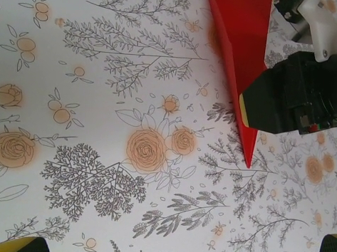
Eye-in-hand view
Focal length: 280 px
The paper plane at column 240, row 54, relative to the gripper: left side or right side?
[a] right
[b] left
a
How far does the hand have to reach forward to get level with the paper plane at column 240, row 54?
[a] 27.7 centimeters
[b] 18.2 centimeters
a
